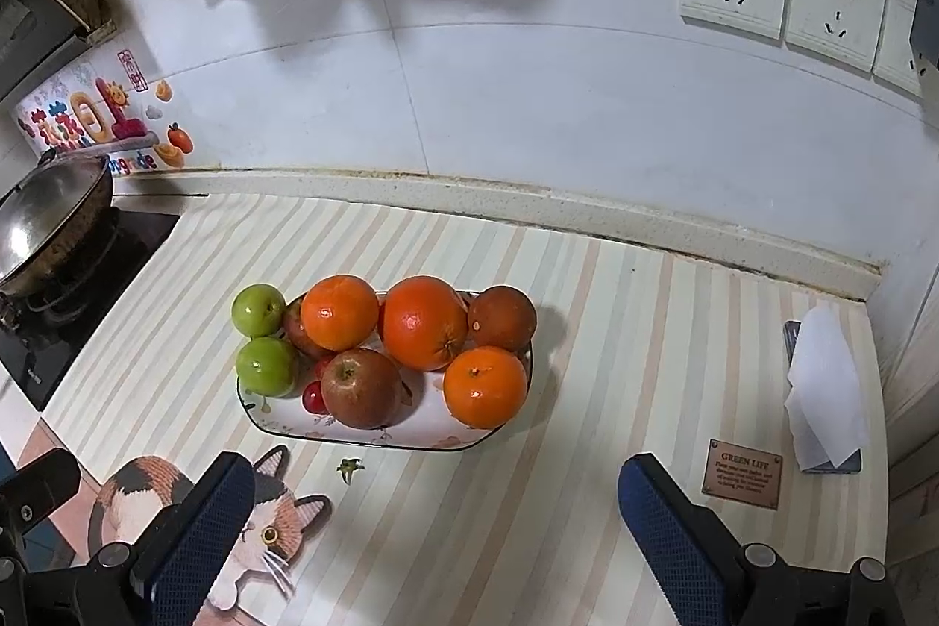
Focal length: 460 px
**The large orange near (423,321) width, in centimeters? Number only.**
6.8

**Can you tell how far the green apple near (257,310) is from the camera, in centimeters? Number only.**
39.2

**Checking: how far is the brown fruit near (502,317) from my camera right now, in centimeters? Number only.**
34.1

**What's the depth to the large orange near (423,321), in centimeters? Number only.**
34.9

